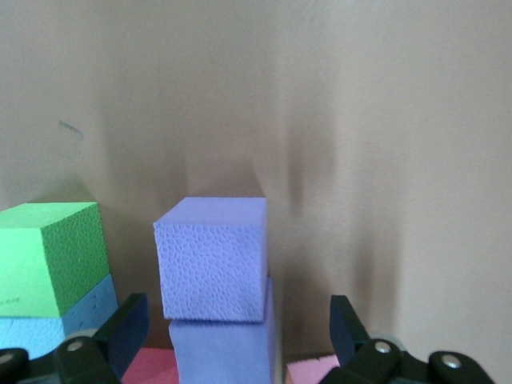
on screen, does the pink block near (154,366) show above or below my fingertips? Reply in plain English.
The pink block near (154,366) appears below the fingertips in the photo.
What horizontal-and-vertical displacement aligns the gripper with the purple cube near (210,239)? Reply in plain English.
The end effector points straight at the purple cube near (210,239) after shifting 0.6 inches to the left and 1.5 inches up.
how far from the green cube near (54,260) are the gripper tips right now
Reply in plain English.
From the fingertips, the distance to the green cube near (54,260) comes to 4.8 inches.
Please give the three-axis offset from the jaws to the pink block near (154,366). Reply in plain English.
Relative to the jaws and in their own frame, the pink block near (154,366) is 2.9 inches to the left, 3.2 inches down and 3.0 inches forward.
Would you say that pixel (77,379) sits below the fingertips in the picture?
Yes.
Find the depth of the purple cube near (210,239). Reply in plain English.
From the viewpoint of this photo, the purple cube near (210,239) is 6.5 inches away.
